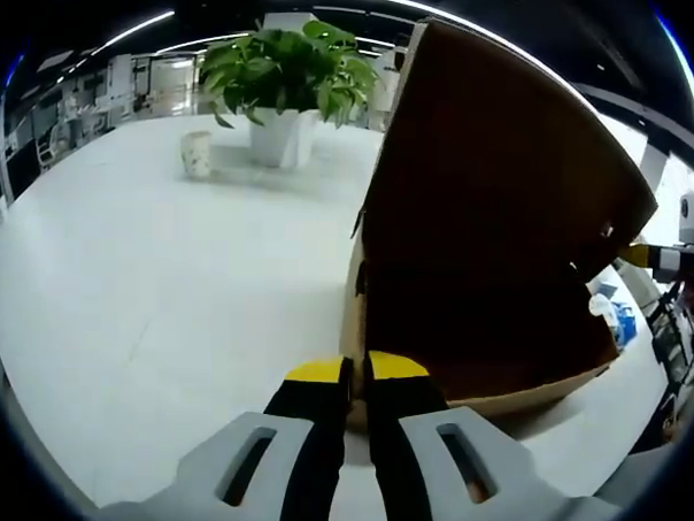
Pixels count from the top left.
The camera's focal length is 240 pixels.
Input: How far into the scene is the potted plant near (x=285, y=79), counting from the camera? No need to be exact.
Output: approx. 320 mm
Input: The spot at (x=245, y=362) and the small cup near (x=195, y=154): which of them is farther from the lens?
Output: the small cup near (x=195, y=154)
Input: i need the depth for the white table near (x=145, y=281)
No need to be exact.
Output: approx. 206 mm
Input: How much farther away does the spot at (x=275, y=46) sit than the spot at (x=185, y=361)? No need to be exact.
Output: approx. 117 mm
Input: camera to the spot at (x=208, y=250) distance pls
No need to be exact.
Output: approx. 263 mm
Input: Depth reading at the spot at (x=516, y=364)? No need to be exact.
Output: approx. 184 mm
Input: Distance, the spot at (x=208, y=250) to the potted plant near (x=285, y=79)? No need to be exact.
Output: approx. 305 mm
